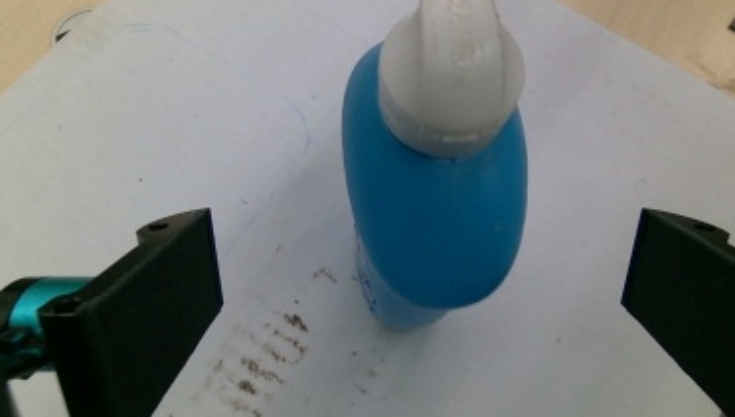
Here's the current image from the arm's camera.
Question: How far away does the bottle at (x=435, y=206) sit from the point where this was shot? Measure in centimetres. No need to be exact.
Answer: 10 centimetres.

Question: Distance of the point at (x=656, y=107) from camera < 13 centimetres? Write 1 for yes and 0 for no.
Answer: 0

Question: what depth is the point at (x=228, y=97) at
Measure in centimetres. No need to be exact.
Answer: 31 centimetres.

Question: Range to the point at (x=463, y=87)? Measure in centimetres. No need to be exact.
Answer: 9 centimetres.

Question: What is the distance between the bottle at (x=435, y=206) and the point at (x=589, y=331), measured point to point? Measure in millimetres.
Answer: 208 millimetres.

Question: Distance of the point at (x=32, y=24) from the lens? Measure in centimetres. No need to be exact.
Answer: 34 centimetres.

